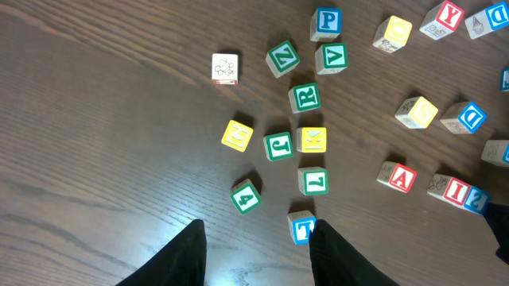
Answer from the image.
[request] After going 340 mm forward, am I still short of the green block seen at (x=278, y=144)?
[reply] No
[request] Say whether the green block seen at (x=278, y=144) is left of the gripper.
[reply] No
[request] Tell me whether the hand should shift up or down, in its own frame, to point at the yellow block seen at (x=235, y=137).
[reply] Down
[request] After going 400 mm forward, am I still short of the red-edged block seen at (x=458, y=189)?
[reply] No
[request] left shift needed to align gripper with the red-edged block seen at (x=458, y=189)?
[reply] No
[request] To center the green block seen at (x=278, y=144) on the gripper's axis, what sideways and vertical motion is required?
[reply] Right: 27 mm, then down: 65 mm
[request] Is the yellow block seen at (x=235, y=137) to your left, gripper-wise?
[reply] Yes
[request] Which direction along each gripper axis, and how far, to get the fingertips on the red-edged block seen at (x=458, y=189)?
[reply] Right: 259 mm, then down: 125 mm, then forward: 198 mm
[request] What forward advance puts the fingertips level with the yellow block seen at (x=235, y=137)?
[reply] About 207 mm
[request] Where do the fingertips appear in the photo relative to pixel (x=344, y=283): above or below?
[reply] Above
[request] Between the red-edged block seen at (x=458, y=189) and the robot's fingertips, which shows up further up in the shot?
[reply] The red-edged block seen at (x=458, y=189)
